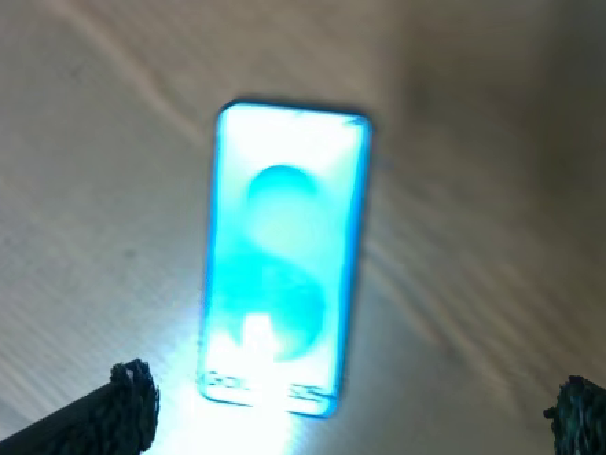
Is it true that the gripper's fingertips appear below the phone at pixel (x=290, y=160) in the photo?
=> Yes.
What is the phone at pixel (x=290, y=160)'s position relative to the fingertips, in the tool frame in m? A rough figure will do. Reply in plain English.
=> Move 0.03 m to the left, 0.01 m up and 0.15 m forward.
